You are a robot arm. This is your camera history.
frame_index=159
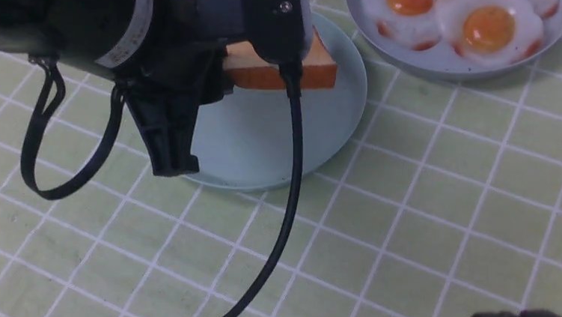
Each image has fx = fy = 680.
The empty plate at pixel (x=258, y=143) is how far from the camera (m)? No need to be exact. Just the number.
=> 0.53
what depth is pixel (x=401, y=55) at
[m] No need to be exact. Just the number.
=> 0.56
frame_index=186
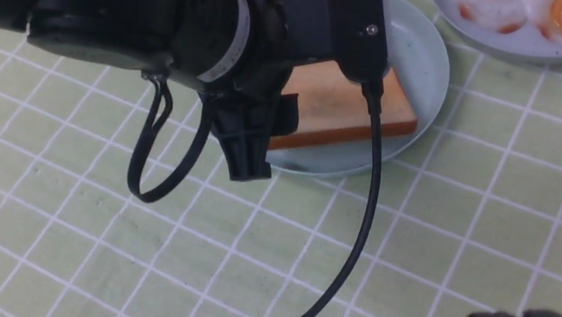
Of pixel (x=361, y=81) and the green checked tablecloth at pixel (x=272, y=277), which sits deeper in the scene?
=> green checked tablecloth at pixel (x=272, y=277)
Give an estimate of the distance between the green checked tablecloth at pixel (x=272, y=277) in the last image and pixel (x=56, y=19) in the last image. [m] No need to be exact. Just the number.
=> 0.28
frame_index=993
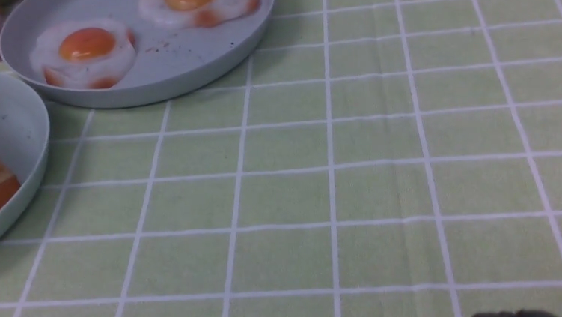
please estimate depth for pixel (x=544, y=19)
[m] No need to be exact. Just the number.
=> 0.43
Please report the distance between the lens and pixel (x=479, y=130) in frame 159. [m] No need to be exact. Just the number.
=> 0.53
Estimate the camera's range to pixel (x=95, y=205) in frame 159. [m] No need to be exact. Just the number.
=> 0.51
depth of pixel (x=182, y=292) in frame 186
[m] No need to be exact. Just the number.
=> 0.48
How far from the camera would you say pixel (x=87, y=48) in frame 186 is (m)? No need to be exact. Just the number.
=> 0.26
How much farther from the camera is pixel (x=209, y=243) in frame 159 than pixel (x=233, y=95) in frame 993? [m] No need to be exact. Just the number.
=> 0.08
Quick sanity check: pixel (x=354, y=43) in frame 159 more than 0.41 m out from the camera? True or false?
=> True
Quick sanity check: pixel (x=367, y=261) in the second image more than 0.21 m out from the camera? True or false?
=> True
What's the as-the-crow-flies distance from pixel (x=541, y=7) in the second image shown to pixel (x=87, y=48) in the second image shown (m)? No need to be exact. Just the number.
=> 0.42
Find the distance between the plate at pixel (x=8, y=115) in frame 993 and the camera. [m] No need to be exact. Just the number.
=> 0.41
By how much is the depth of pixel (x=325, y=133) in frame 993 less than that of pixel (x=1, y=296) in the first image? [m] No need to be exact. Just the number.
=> 0.11
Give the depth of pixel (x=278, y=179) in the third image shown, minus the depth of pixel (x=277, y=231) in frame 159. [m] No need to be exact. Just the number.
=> -0.15
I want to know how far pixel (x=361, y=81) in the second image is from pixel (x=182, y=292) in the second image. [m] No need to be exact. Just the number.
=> 0.22
